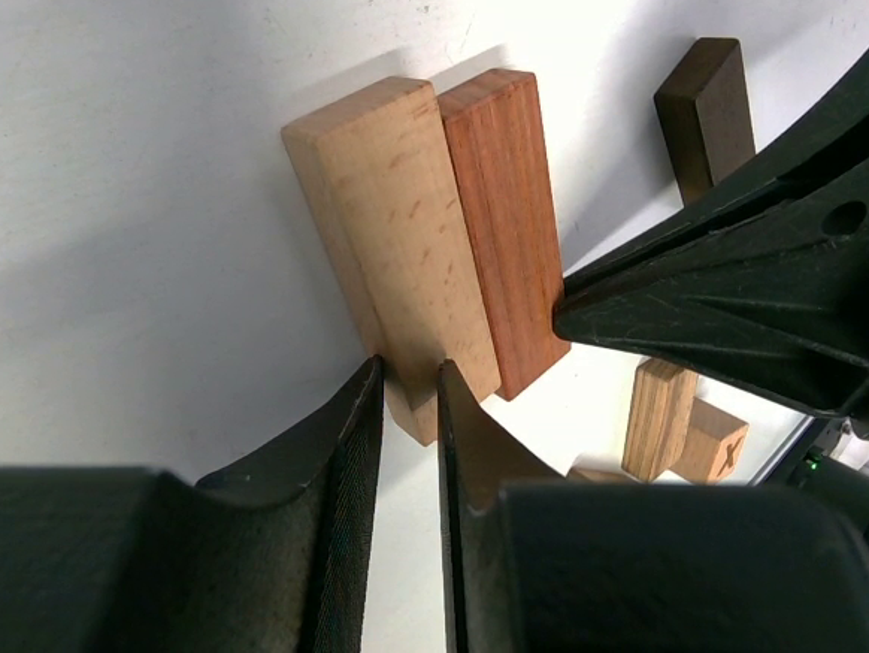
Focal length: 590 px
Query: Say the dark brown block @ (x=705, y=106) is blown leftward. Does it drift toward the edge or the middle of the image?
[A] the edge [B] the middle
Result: B
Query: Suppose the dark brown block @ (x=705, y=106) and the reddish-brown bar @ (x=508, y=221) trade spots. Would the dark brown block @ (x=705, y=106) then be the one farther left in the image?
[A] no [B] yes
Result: B
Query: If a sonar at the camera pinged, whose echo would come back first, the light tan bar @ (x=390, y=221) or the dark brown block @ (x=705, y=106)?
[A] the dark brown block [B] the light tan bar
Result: B
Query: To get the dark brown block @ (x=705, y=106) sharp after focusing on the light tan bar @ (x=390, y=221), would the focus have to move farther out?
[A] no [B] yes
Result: B
